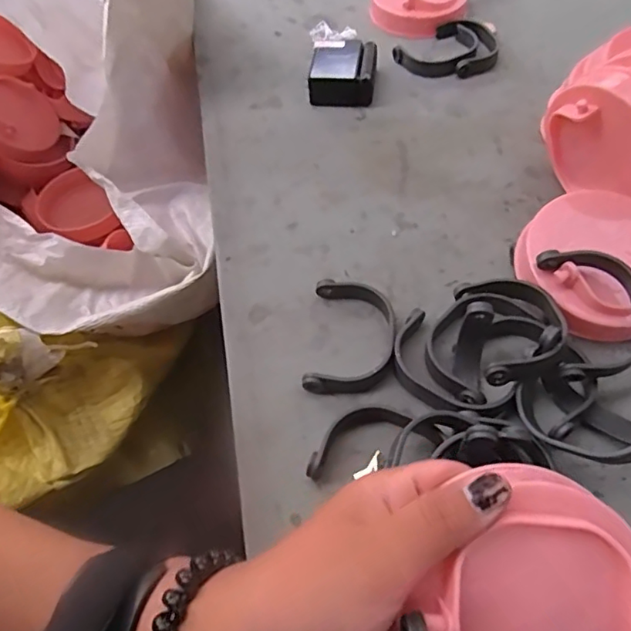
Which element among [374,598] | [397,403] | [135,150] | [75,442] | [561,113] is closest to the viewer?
[374,598]

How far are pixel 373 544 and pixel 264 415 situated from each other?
0.498 ft

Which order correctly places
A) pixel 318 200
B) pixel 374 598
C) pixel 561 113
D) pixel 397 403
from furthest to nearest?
pixel 318 200
pixel 561 113
pixel 397 403
pixel 374 598

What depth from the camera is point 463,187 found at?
0.418m

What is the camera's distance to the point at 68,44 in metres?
0.504

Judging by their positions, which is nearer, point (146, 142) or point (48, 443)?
point (48, 443)

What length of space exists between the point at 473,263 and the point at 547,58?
27.2 centimetres

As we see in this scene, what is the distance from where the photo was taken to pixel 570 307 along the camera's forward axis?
0.326m

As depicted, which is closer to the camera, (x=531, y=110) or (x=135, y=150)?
(x=531, y=110)

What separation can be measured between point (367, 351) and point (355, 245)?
8.8 cm

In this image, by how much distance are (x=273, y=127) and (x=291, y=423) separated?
0.272 meters

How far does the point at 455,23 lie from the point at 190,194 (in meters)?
0.300

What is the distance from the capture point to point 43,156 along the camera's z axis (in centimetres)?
62.7

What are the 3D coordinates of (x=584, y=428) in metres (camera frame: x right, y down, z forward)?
(0.146, 0.062, 0.302)

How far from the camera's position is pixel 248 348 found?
0.345 metres

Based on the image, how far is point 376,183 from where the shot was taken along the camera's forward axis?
42.6 cm

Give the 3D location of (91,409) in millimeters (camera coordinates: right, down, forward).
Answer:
(-196, 82, 486)

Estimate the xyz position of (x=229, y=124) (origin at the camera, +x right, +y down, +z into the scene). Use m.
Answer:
(-0.074, -0.164, 0.478)

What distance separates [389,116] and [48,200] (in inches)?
15.46

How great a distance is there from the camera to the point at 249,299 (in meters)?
0.366

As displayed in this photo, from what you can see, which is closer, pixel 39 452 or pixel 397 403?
pixel 397 403

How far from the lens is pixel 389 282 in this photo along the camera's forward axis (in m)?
0.369

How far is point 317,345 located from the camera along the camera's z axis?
0.344 m
